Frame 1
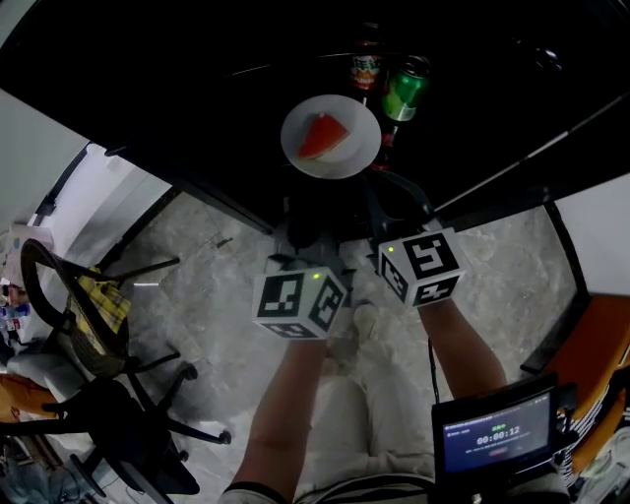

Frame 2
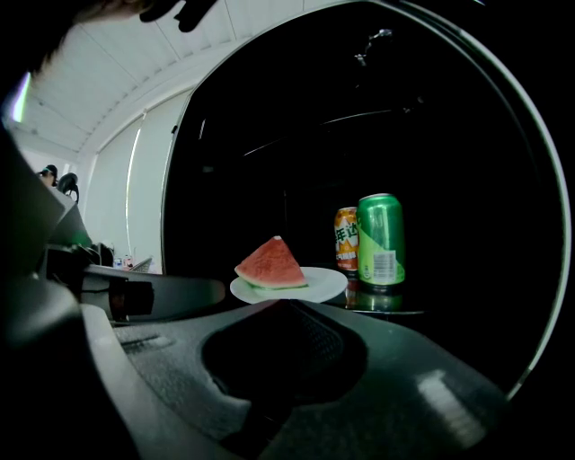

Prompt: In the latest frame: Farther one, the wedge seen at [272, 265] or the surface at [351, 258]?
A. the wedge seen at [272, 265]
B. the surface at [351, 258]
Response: B

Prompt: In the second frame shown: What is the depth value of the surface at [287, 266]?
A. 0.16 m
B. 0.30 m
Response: A

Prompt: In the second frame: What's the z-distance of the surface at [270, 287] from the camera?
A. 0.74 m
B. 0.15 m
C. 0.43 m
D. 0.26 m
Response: B

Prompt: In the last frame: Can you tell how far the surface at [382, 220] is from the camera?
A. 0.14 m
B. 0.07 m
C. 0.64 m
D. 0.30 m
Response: A

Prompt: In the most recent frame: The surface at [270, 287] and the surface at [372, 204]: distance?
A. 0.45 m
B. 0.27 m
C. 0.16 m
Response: C

